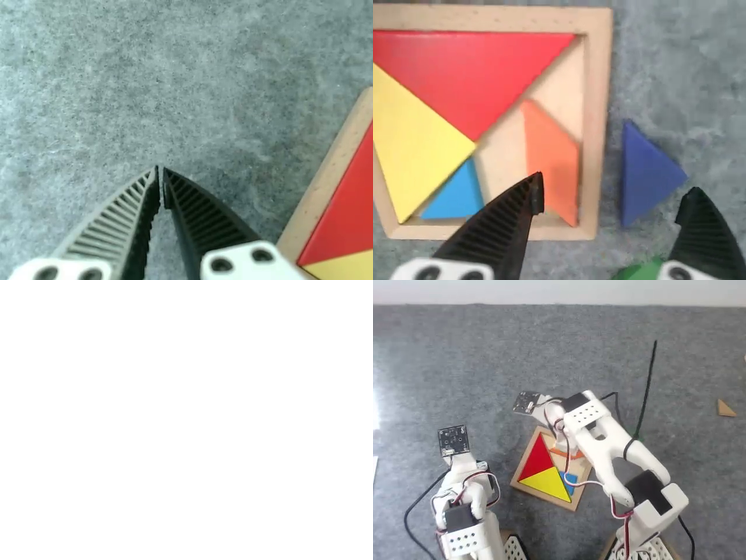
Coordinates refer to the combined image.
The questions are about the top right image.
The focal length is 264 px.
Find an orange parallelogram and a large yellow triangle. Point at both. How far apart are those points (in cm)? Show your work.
Orange parallelogram: pixel (551, 168), depth ≈ 14.6 cm
Large yellow triangle: pixel (414, 140), depth ≈ 13.7 cm
Offset in the image plane ≈ 7.2 cm
Depth offset = 14.6 - 13.7 = 0.9 cm
Total distance = √(offset in the image plane² + depth offset²) = √(7.2² + 0.9²) = 7.3 cm
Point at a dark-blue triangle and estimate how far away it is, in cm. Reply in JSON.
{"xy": [645, 173], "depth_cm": 14.7}
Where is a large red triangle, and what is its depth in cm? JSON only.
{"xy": [472, 75], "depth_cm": 12.4}
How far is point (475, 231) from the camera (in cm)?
9.0
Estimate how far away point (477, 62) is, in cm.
12.1
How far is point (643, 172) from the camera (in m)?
0.15
